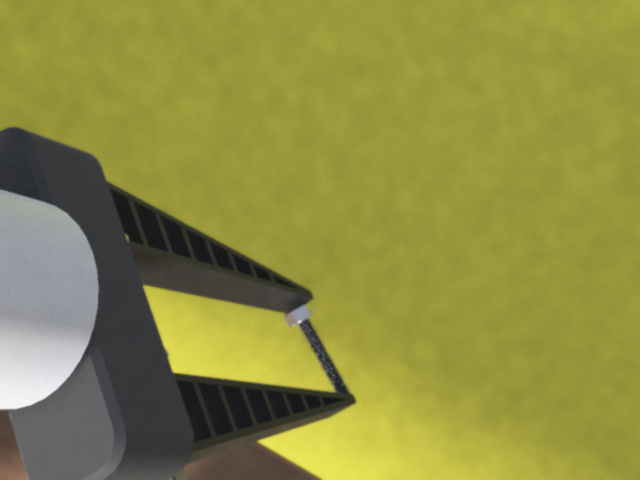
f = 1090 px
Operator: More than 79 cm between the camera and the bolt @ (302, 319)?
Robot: no
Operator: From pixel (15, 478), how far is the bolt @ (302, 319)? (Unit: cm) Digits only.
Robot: 43.6
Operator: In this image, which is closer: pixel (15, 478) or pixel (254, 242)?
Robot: pixel (15, 478)
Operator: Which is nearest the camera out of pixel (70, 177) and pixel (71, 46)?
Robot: pixel (70, 177)
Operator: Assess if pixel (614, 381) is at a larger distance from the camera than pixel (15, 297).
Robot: yes
